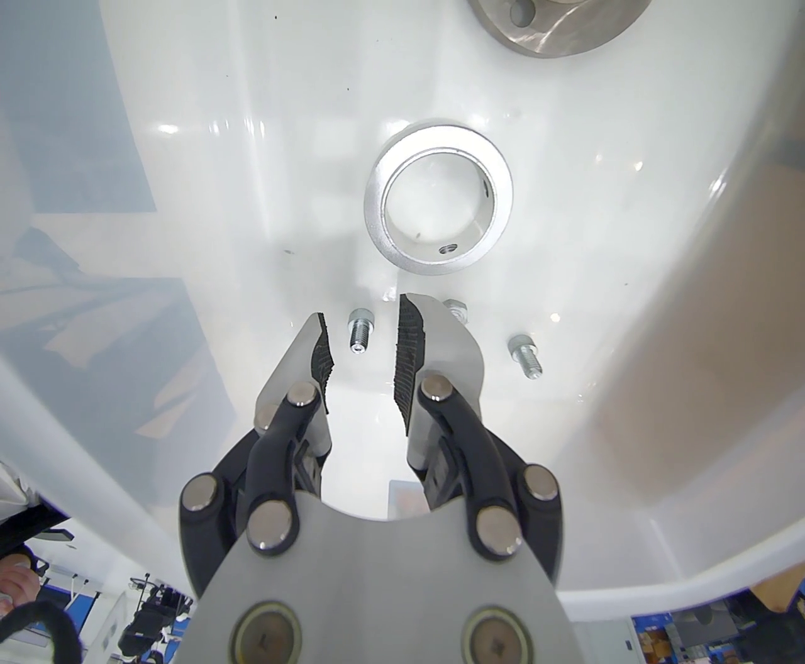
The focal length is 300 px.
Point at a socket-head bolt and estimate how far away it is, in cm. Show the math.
Pixel: (357, 330)
Opposite edges: (360, 308), (360, 353)
Size in pixels = 353 − 308 = 45 px
Real size ≈ 2.2 cm
Distance from the camera = focal length × real size ÷ size in pixels = 300 × 2.2 ÷ 45 = 14.7 cm
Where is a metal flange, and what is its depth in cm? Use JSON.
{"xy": [553, 24], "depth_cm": 7.3}
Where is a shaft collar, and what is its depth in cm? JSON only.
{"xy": [437, 197], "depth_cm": 11.2}
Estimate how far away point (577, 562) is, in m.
0.114
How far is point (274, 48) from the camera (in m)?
0.088
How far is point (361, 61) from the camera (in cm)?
8.9
